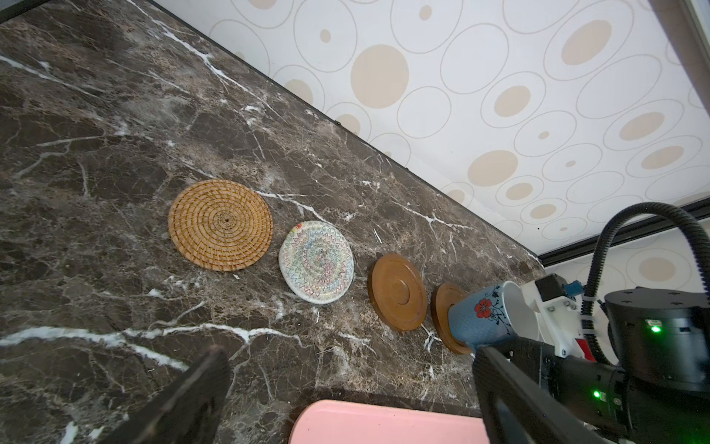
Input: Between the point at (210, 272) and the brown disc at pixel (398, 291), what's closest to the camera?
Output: point at (210, 272)
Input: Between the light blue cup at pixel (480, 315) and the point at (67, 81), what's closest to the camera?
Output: point at (67, 81)
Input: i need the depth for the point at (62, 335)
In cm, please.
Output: 18.6
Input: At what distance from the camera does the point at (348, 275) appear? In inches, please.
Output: 13.4
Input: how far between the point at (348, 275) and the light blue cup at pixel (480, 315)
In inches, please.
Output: 7.7
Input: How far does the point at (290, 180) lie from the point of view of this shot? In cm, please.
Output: 36.3
